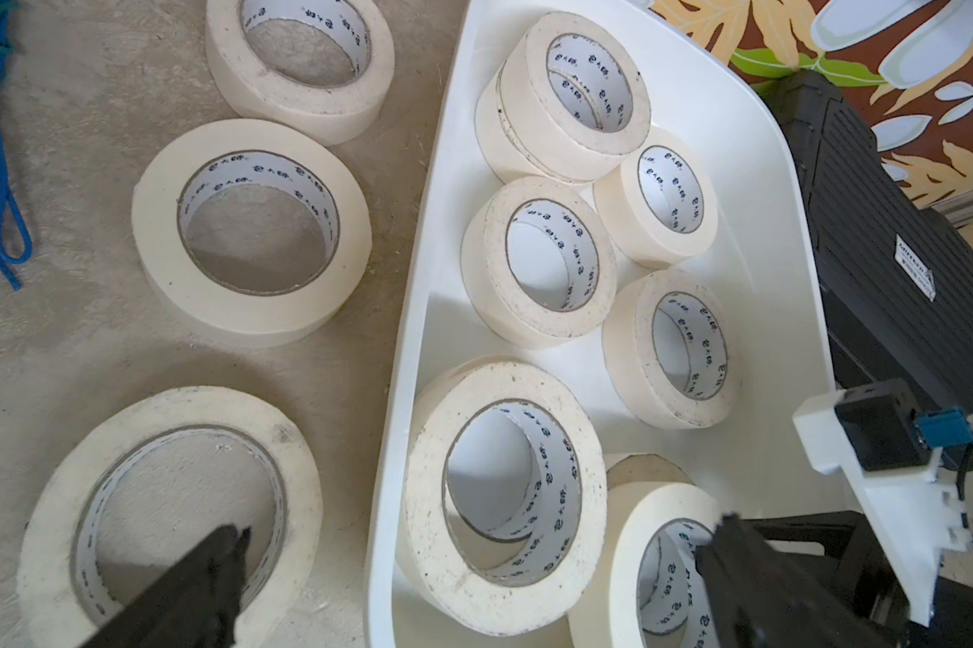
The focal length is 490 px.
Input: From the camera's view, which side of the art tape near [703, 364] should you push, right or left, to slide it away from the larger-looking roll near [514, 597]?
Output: Left
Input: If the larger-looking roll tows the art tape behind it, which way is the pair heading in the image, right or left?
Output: Left
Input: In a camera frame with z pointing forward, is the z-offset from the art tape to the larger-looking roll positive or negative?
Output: Negative
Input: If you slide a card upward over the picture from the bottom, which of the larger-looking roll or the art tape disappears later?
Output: The art tape
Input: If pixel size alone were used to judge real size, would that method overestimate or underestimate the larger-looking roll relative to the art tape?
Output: Overestimate
